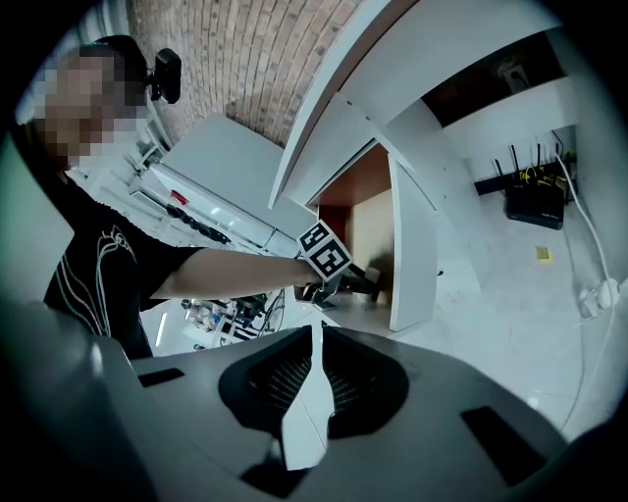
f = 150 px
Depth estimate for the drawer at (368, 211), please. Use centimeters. 39.6 cm
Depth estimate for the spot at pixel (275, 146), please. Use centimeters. 84.3 cm
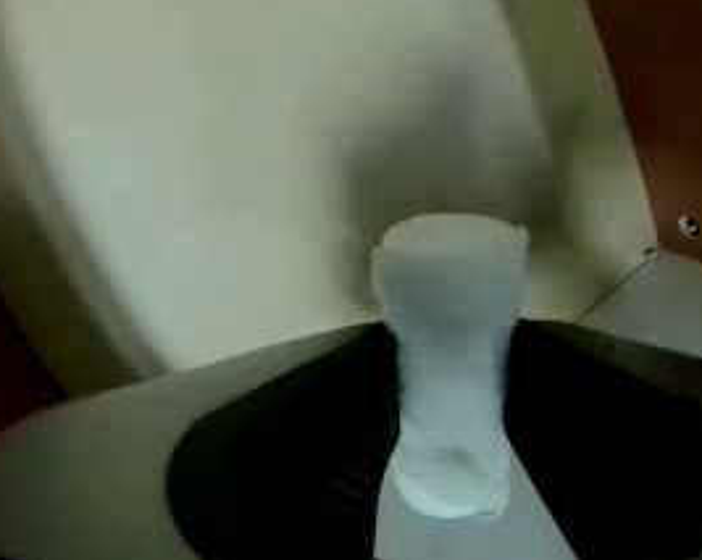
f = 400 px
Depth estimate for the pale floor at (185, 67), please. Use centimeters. 12.8 cm
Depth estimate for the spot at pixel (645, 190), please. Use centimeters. 16.0 cm
